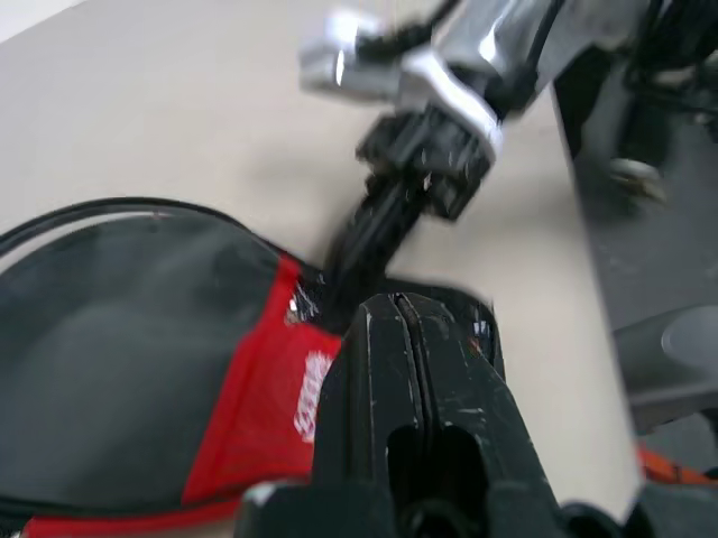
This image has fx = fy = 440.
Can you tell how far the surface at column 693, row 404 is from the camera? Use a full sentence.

Measured from the camera, the surface at column 693, row 404 is 37.1 cm away.

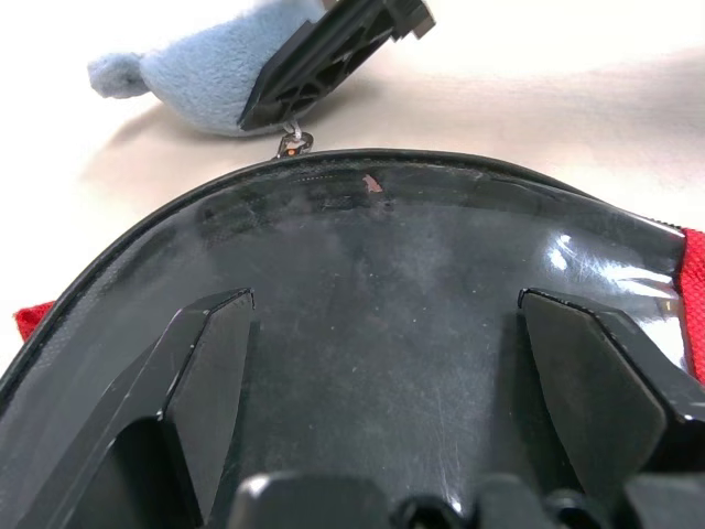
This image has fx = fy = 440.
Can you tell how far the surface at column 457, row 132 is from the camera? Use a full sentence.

Measured from the camera, the surface at column 457, row 132 is 17.2 cm away.

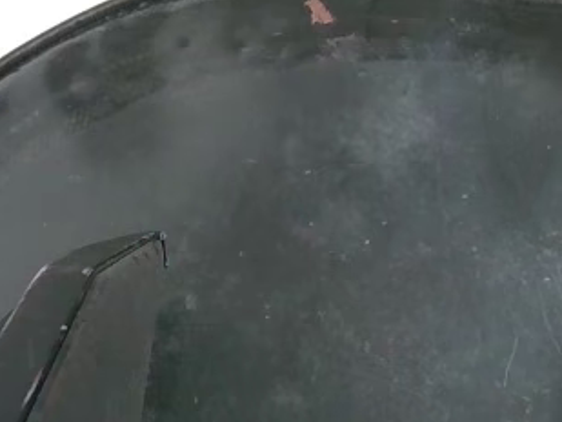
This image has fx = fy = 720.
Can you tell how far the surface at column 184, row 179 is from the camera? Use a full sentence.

Measured from the camera, the surface at column 184, row 179 is 12.2 cm away.

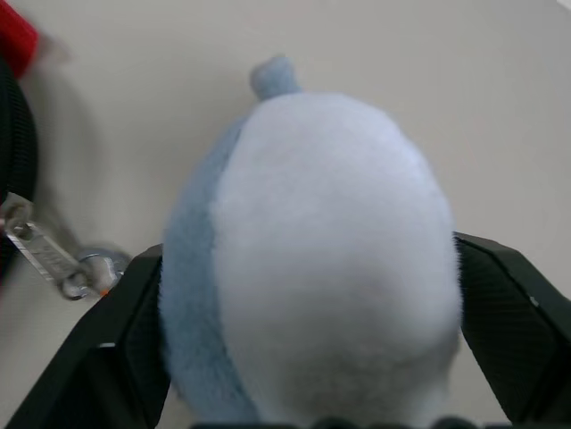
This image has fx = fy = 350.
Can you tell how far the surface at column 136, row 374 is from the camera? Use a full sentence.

Measured from the camera, the surface at column 136, row 374 is 6.2 cm away.

